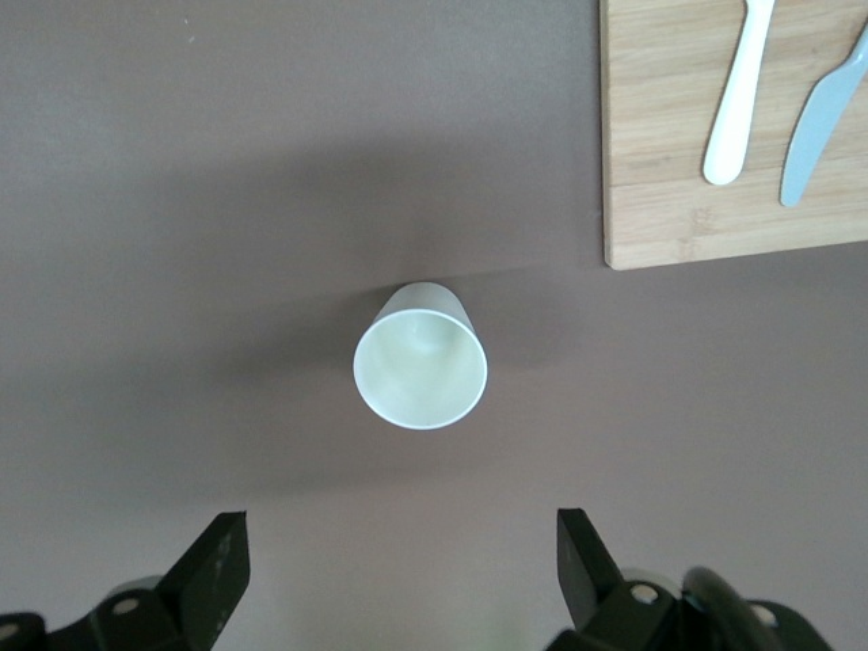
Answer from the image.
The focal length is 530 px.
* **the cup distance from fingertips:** 19.8 cm.
